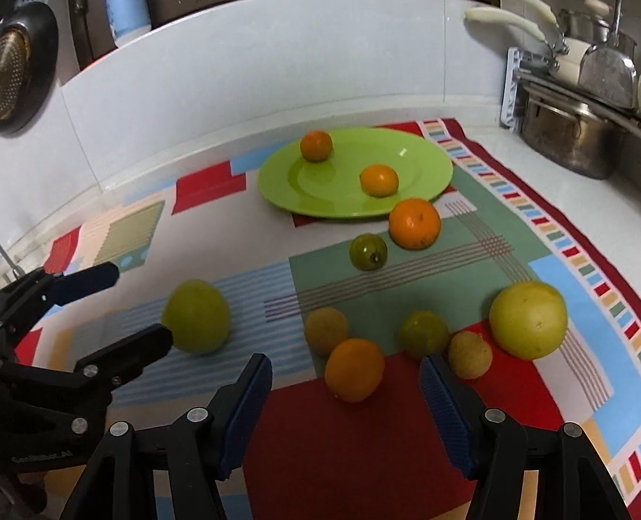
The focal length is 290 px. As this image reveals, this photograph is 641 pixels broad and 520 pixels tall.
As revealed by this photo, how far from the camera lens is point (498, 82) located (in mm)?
387

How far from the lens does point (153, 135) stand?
351mm

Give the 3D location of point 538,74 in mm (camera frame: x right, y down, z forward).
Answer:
(348, -322, 299)

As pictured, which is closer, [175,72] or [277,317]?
[277,317]

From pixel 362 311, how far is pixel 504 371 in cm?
10.4

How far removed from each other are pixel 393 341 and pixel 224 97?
0.38 meters

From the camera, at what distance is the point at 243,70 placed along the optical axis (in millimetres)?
327

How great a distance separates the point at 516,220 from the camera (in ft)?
0.78

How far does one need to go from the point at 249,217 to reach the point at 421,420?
0.815ft

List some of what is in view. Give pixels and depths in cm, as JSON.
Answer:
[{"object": "big green apple", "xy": [195, 316], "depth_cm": 16.0}, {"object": "green plate", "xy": [417, 159], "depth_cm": 32.0}, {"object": "patterned mat", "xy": [389, 450], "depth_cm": 12.5}, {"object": "large yellow fruit", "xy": [528, 319], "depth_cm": 12.4}]

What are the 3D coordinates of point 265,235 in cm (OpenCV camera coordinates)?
(-5.2, -2.4, 27.1)

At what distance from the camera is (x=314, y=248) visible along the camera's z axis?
24.6 cm

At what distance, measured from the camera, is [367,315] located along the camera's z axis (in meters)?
0.19

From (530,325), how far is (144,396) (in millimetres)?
256

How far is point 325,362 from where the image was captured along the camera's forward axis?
0.17 metres

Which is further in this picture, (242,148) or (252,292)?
(242,148)

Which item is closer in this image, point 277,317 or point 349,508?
point 349,508

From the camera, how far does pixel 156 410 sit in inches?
6.17
